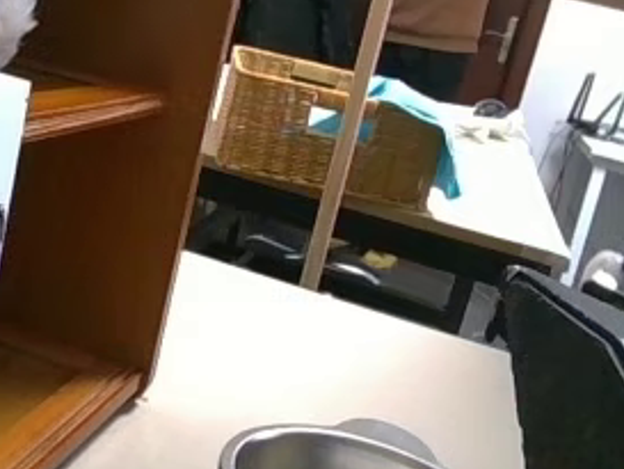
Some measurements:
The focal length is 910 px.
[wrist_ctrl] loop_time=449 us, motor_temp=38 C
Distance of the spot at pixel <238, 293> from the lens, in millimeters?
722 mm.
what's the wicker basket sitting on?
the table at the back
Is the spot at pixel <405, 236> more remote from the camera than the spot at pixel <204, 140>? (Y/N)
Y.
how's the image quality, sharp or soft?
It's a bit soft and low-res, with fine detail smeared.
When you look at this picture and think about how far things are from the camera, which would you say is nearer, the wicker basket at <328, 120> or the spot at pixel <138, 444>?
The spot at pixel <138, 444>.
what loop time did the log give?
The log gave a loop time of 449 us.
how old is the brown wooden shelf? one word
Unknown
